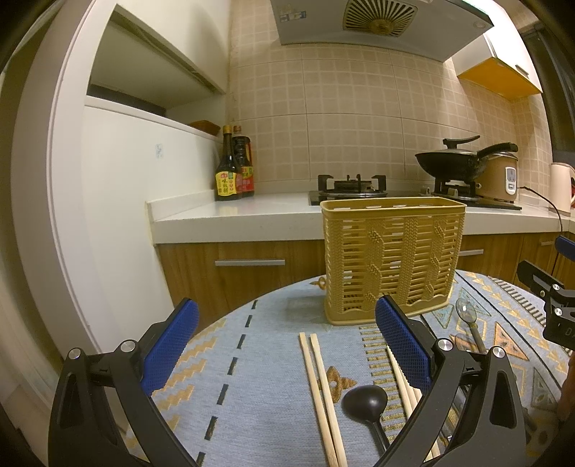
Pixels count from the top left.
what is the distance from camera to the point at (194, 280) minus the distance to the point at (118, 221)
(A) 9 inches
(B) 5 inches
B

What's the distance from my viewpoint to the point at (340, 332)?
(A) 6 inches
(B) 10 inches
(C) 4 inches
B

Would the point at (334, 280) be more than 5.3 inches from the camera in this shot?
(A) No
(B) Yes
B

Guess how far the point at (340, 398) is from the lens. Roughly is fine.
6 inches.

